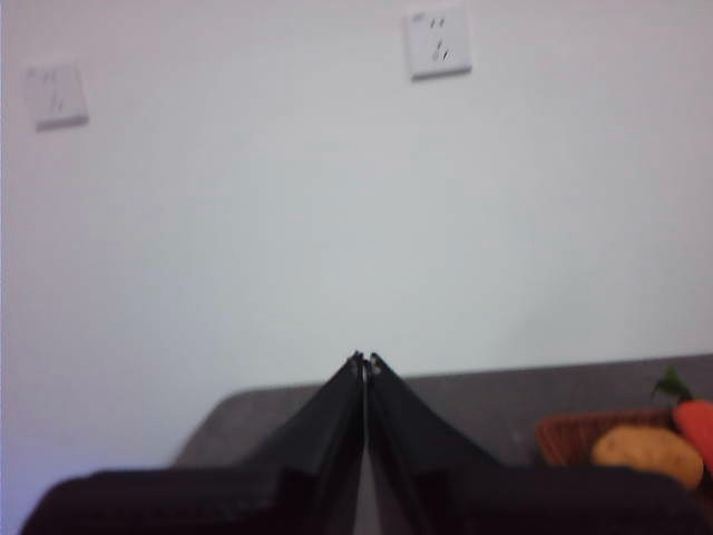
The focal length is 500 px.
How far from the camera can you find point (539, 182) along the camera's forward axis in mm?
728

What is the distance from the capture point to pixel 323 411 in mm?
97

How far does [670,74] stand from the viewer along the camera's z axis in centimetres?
68.7

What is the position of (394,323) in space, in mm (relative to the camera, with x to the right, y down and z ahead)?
(47, 87, 786)

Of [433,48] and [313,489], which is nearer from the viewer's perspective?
[313,489]

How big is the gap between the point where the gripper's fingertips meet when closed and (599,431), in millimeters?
475

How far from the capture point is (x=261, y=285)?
0.780 metres

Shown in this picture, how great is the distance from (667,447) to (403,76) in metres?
0.539

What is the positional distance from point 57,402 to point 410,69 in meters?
0.761

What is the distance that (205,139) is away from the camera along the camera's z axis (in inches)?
28.87

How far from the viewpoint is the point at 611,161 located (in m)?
0.717

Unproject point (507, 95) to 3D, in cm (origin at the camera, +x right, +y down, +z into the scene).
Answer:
(19.7, -23.9, 70.1)

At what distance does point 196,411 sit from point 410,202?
1.585ft

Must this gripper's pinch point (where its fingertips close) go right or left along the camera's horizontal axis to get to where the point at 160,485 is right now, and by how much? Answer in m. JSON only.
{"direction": "left", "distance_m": 0.022}

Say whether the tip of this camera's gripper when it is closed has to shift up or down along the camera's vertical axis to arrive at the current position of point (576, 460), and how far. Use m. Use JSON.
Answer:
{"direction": "down", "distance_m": 0.164}

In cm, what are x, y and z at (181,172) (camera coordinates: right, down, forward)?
(-27.0, -14.1, 74.5)

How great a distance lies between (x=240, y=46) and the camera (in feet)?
2.307

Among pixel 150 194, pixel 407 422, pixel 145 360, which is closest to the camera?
pixel 407 422

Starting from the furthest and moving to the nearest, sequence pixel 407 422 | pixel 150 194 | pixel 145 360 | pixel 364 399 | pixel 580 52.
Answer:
pixel 145 360 > pixel 150 194 > pixel 580 52 > pixel 364 399 > pixel 407 422

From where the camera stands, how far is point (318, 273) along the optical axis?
77.3cm

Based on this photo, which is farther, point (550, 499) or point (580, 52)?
point (580, 52)

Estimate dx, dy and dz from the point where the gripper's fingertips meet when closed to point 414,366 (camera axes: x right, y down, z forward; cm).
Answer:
(7.9, 12.9, 67.0)

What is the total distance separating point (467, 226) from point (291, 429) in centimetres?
68.3

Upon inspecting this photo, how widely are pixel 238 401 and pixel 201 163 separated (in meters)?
0.368

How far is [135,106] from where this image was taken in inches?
28.60

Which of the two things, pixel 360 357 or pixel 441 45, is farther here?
pixel 441 45

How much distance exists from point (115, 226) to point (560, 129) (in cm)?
66.5
